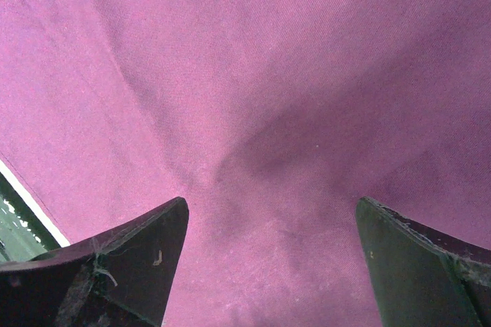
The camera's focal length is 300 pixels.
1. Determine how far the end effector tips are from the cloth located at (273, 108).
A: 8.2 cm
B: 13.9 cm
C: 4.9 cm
C
